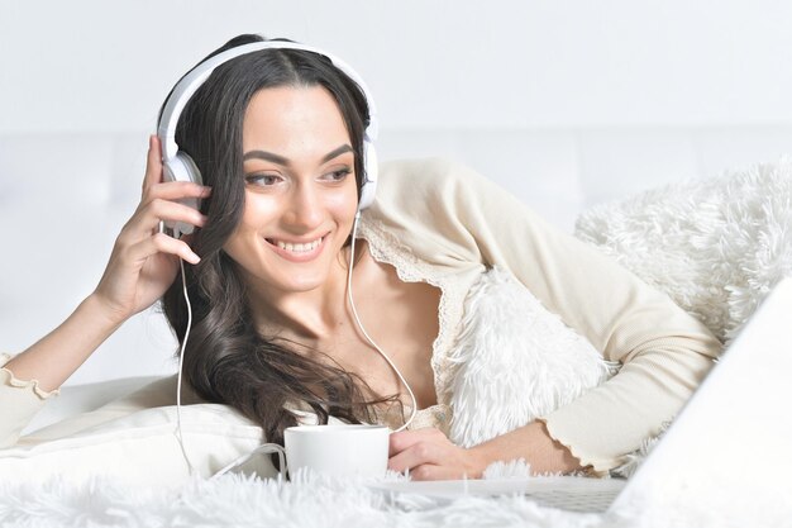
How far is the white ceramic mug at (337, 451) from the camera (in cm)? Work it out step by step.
Opposite edges: (283, 450), (388, 449)
Actual span ≈ 8.1 cm
Apparent span = √((388 - 283)² + (450 - 449)²) = 105 px
Focal length ≈ 1990 px
Depth = focal length · actual span / apparent span = 1990 · 8.1 / 105 = 153.5 cm
